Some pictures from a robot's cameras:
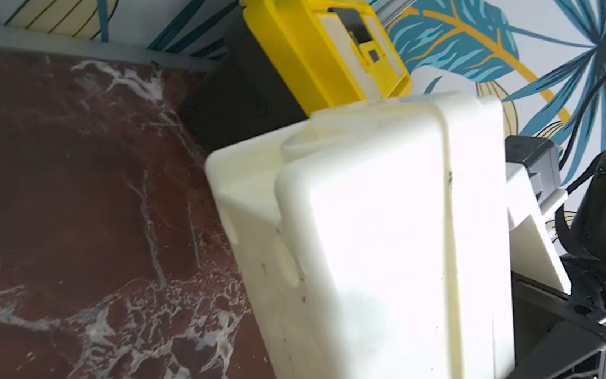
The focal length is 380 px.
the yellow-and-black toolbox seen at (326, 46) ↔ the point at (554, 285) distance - 0.263 m
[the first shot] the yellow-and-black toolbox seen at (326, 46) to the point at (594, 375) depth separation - 0.198 m
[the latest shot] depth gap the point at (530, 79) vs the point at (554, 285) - 0.422 m
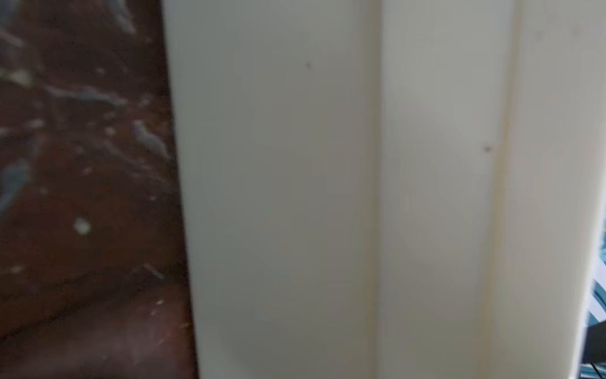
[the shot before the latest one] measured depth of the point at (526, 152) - 0.187 m
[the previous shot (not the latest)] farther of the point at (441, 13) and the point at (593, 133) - the point at (441, 13)
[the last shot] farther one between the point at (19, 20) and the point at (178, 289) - the point at (178, 289)
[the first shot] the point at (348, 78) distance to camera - 0.359 m
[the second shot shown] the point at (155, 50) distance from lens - 0.088 m
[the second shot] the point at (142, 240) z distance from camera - 0.091 m
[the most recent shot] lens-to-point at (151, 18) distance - 0.087 m
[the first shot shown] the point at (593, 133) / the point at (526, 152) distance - 0.550 m
